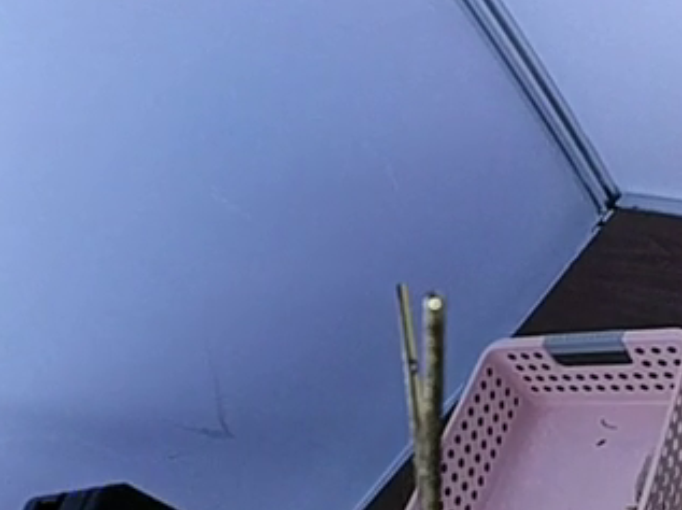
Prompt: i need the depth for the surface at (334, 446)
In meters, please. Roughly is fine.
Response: 0.78 m.

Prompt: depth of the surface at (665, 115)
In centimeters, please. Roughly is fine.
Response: 70 cm.

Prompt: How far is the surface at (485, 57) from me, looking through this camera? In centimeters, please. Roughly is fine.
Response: 79 cm.

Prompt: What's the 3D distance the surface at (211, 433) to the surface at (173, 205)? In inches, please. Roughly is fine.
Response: 9 in.

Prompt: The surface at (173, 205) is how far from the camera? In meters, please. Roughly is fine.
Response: 0.67 m.

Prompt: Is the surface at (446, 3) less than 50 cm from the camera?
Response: No.

